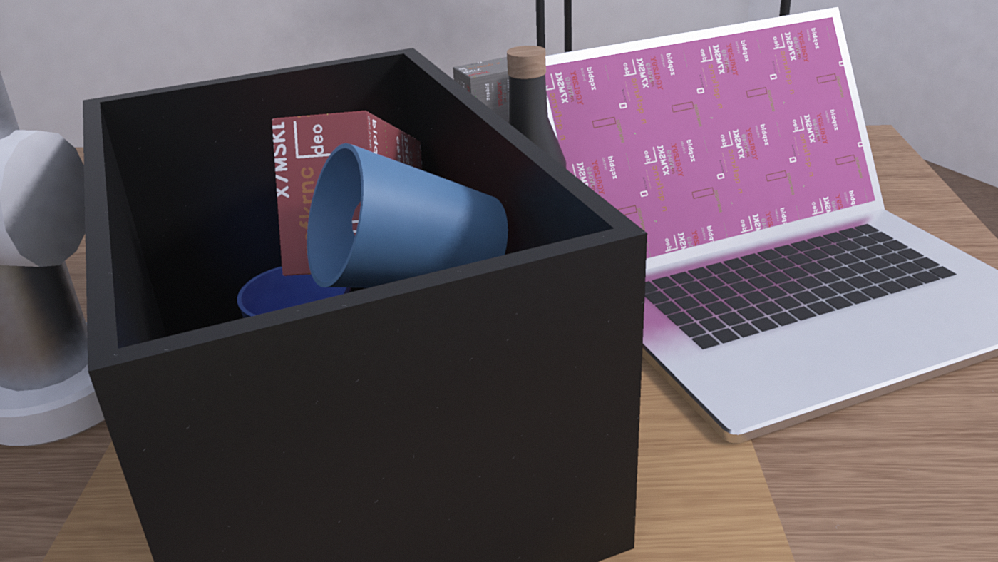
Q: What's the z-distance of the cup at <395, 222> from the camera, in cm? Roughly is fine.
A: Its depth is about 51 cm.
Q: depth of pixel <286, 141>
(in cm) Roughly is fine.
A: Close to 58 cm.
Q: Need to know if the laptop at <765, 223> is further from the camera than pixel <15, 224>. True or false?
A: True
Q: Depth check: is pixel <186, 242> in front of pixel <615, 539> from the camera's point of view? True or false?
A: False
